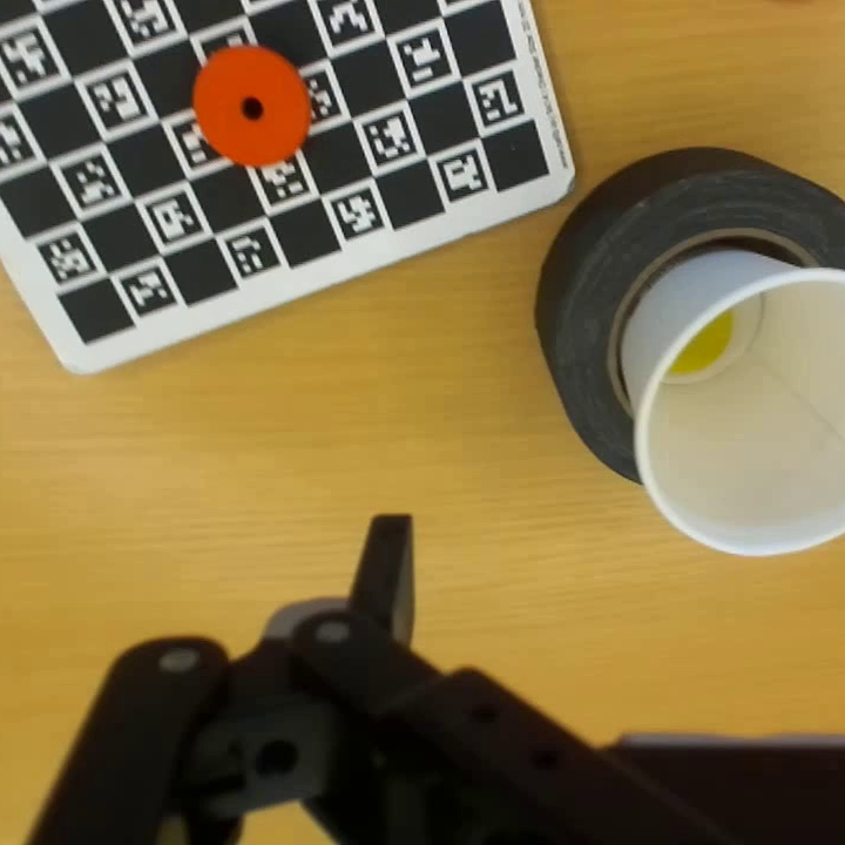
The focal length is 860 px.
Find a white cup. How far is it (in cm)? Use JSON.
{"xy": [786, 409], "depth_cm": 30.5}
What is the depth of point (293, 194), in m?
0.30
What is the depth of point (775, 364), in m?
0.33
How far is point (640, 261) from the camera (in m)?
0.28
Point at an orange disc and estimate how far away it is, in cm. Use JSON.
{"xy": [249, 86], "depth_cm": 27.5}
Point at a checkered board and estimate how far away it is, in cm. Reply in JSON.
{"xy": [155, 242], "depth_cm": 29.9}
